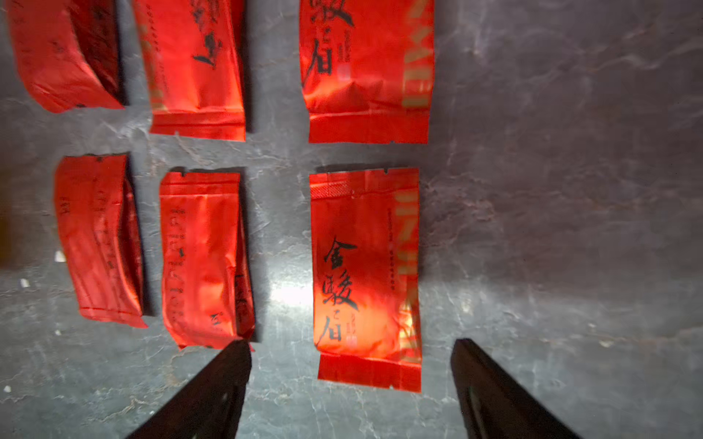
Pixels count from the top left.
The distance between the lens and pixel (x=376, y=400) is 148mm.
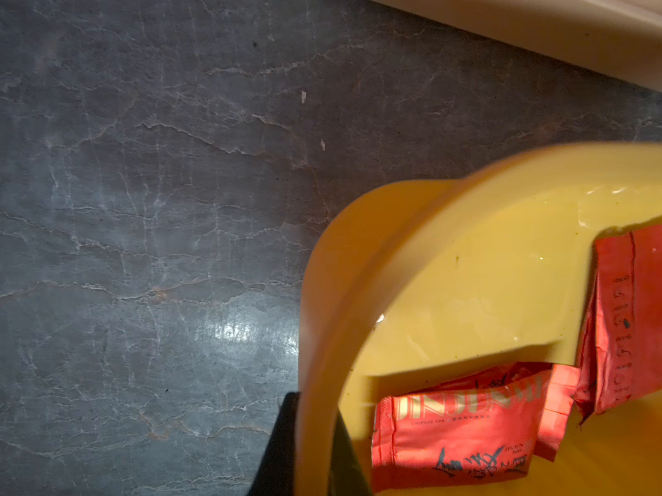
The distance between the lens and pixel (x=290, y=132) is 174mm.
